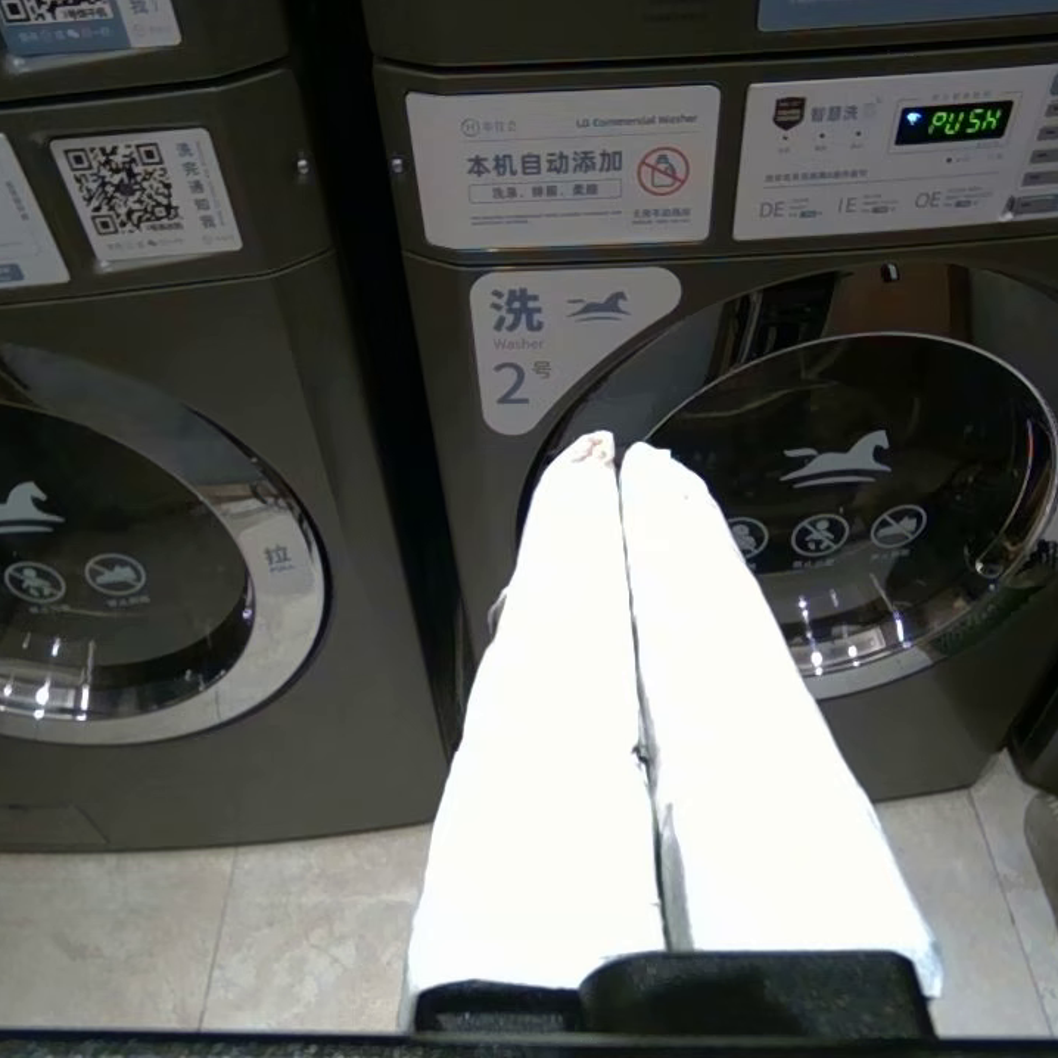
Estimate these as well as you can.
Measured across, the instruction sticker located at (550,168) comes to 10.1 centimeters.
The estimated width of the QR label located at (145,179) is 9.9 centimeters.
Straight-line distance, the QR label located at (145,179) to the instruction sticker located at (550,168): 26.4 centimeters.
The z-distance from the camera to the QR label located at (145,179) is 62.9 centimeters.
The camera is separated from the dryer located at (864,245) by 67.6 centimeters.
Looking through the camera, the instruction sticker located at (550,168) is about 63.1 centimeters away.
Judging from the image, the instruction sticker located at (550,168) is about 19.4 centimeters long.
